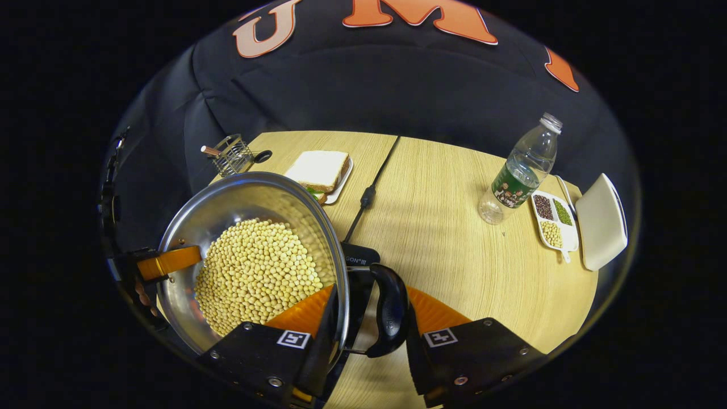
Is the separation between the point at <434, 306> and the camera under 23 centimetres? yes
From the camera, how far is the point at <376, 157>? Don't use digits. thirty-nine centimetres
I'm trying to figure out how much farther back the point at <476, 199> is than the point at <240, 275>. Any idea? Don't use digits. twelve centimetres
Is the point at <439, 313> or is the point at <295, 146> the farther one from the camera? the point at <295, 146>
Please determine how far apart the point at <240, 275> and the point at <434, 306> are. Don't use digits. twenty-two centimetres
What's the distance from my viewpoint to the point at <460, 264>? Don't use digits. twenty-three centimetres
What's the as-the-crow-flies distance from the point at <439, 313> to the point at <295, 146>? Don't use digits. fifty-one centimetres
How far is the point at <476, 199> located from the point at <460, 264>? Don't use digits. fifteen centimetres
